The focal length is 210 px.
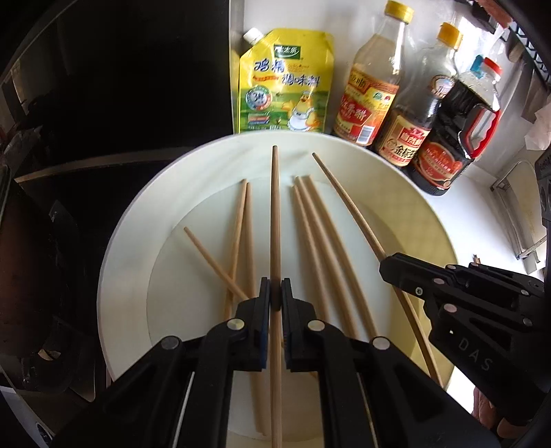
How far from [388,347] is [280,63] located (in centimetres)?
30.6

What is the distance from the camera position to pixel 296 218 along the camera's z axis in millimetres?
206

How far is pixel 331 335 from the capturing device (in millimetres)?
72

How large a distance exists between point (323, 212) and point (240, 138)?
10.8 cm

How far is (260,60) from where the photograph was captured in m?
0.21

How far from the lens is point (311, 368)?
68 mm

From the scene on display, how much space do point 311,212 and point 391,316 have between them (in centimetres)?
13.0

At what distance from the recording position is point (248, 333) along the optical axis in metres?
0.08

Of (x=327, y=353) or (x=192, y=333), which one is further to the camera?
(x=192, y=333)

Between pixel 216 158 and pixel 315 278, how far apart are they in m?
0.14

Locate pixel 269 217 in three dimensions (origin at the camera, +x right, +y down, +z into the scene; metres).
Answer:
(-0.006, -0.013, 0.206)

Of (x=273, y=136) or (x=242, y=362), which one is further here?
(x=273, y=136)

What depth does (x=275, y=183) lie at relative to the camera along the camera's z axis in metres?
0.17

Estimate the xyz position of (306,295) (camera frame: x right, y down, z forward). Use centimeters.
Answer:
(2.6, 5.5, 17.2)

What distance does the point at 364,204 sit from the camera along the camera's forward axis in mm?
224

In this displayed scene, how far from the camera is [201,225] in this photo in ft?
0.64

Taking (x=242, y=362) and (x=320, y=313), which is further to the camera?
(x=320, y=313)

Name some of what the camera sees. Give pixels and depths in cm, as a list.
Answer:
- white bowl [144,221]: 15.0 cm
- yellow seasoning pouch [286,83]: 23.5 cm
